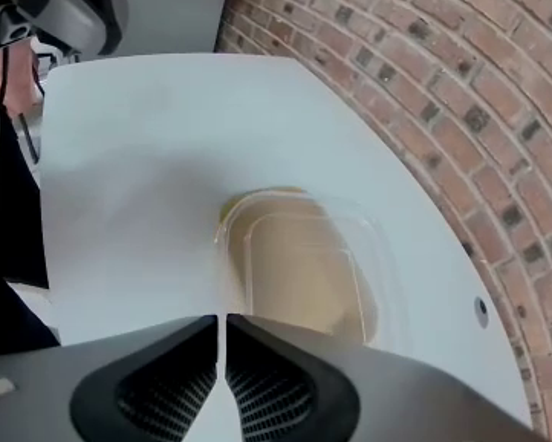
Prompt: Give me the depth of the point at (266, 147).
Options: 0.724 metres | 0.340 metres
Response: 0.340 metres

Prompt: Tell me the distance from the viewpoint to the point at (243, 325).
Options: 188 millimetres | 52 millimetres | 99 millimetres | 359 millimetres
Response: 99 millimetres

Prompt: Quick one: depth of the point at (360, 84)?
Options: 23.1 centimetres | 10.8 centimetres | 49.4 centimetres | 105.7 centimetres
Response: 49.4 centimetres

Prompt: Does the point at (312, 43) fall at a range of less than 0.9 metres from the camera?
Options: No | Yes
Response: Yes

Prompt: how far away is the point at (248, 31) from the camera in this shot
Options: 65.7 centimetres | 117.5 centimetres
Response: 65.7 centimetres

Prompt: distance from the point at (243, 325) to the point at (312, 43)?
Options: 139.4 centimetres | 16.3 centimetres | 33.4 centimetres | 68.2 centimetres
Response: 68.2 centimetres

